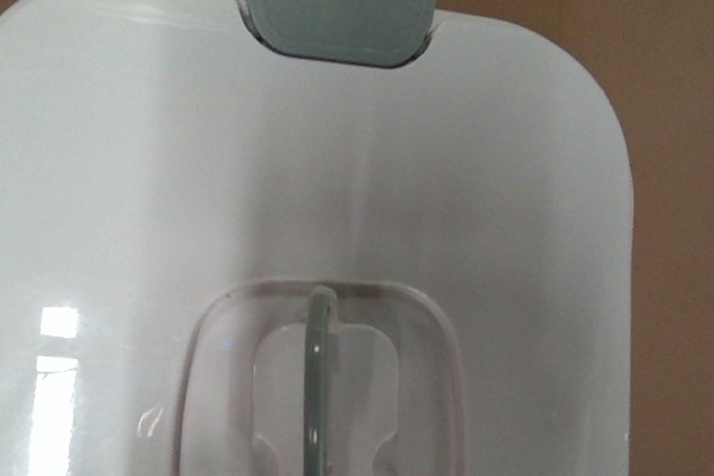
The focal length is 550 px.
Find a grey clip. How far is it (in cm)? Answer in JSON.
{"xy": [337, 16], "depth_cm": 20.2}
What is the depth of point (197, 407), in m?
0.196
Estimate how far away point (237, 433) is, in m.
0.198
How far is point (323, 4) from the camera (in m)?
0.201
